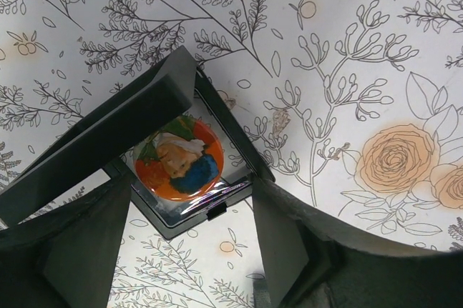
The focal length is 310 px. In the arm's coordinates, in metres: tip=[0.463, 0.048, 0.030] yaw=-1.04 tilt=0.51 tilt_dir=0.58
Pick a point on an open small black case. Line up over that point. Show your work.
Open small black case: at (176, 151)
Spot straight below the gripper: (189, 184)
Gap right in the image ≈ -0.006 m
Gap up in the image ≈ 0.017 m
Image right, in the arm's axes = (cos(yaw), sin(yaw)) = (cos(-1.04), sin(-1.04)) = (0.506, -0.862)
Image up, in the arm's axes = (-sin(yaw), cos(yaw)) = (0.862, 0.506)
Move = gap right * image right + gap up * image up = -0.006 * (0.506, -0.862) + 0.017 * (0.862, 0.506) = (0.012, 0.014) m
New position = tip + move = (0.463, 0.048) + (0.012, 0.014) = (0.475, 0.062) m
Distance to move = sqrt(0.012^2 + 0.014^2) = 0.018 m
Lined up before the move (within 0.02 m)? 0.018 < 0.02, so yes
